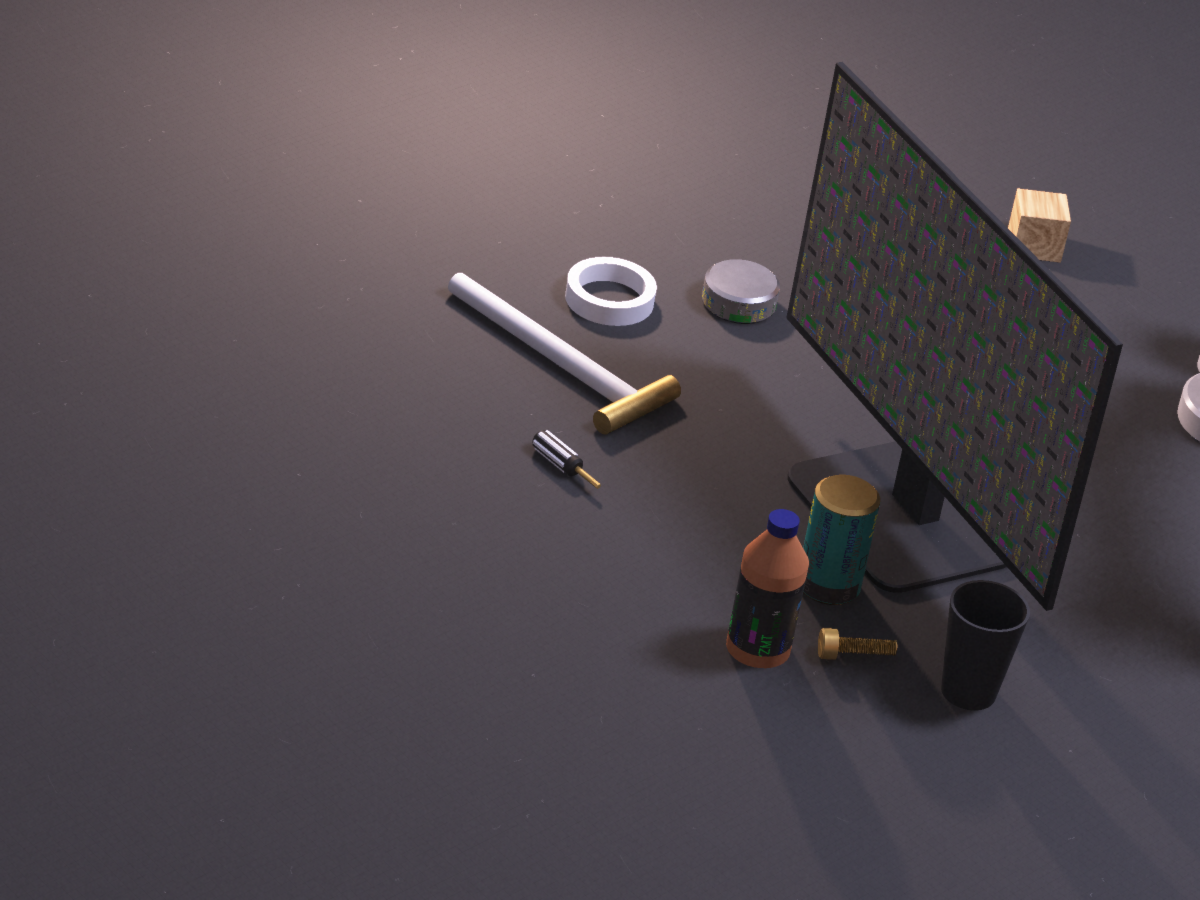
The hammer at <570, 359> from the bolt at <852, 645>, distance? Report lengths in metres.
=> 0.52
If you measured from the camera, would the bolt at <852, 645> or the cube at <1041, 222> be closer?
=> bolt
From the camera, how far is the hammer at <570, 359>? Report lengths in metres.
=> 3.86
